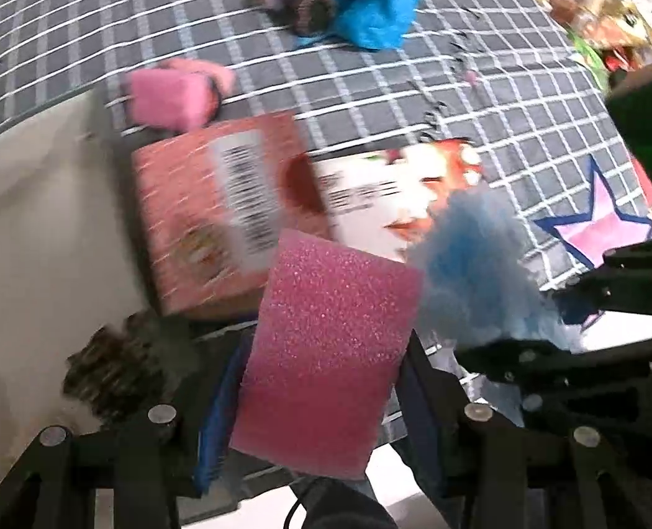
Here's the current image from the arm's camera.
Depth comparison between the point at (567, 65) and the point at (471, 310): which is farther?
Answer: point at (567, 65)
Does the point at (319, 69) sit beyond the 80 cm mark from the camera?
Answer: No
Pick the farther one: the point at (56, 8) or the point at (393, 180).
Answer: point at (56, 8)
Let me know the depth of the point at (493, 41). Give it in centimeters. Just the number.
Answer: 39.1
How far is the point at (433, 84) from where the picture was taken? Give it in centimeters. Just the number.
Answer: 36.0
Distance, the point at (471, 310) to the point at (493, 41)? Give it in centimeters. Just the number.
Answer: 41.5
